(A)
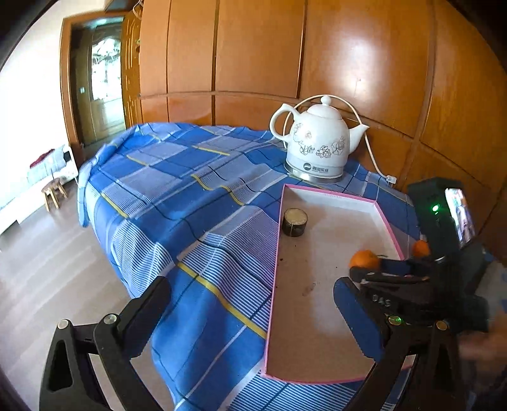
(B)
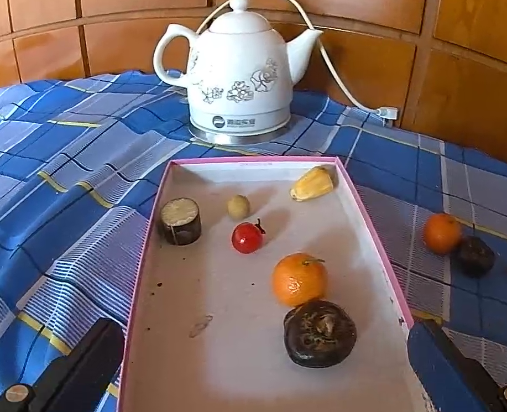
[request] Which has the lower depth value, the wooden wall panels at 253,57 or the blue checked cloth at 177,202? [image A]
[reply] Pretty sure it's the blue checked cloth.
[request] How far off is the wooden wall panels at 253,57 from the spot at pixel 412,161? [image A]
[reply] 0.625 metres
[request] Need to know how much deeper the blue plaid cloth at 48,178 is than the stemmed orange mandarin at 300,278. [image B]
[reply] By about 0.145 metres.
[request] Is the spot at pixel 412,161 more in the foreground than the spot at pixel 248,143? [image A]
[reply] Yes
